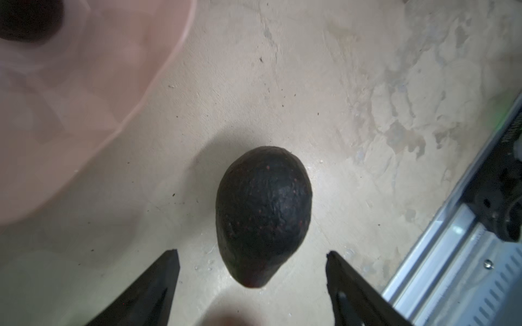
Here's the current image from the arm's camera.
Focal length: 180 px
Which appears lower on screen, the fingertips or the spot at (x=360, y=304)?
In the shot, the spot at (x=360, y=304) appears lower than the fingertips.
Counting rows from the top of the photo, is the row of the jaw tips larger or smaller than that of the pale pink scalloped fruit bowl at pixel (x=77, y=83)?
The row number is larger for the jaw tips.
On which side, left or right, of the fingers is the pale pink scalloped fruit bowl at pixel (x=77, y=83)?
Should be left.
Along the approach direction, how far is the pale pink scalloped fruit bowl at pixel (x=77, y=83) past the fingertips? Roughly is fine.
It's 8 cm.
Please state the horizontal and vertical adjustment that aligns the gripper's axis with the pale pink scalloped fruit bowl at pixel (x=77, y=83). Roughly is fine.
It's 12 cm to the left and 7 cm up.
